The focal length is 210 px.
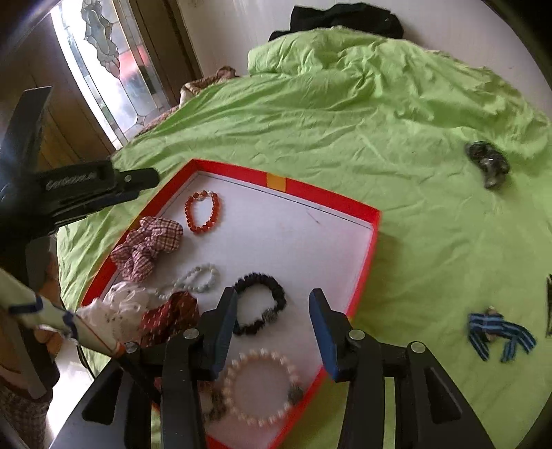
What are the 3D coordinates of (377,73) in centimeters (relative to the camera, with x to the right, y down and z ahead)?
(22.2, -35.0, 30.6)

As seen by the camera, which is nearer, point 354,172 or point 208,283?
point 208,283

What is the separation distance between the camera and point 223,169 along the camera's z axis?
0.272m

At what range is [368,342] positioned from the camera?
0.066 meters

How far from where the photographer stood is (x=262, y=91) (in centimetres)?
38.4

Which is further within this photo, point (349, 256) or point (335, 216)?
point (335, 216)

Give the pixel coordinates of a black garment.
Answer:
[345, 17]

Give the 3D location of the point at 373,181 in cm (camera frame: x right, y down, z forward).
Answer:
(13.2, -7.4, 24.8)

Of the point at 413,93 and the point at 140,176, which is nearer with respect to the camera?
the point at 140,176

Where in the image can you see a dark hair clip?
[486,164]

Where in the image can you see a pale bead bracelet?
(200, 278)

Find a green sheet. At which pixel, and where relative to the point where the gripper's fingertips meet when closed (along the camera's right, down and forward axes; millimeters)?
[345, 114], offset (142, -281, 221)

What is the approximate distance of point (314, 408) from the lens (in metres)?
0.128

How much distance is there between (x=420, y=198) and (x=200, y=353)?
282 millimetres

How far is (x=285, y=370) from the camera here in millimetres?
147

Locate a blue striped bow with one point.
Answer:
(498,331)

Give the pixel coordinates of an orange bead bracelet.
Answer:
[203, 211]

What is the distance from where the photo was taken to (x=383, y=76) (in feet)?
0.992

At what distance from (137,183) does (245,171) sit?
0.141 m

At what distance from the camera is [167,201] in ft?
0.879

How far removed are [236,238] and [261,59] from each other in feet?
1.833

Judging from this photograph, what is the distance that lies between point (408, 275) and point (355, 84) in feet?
1.323

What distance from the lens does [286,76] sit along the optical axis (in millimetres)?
433
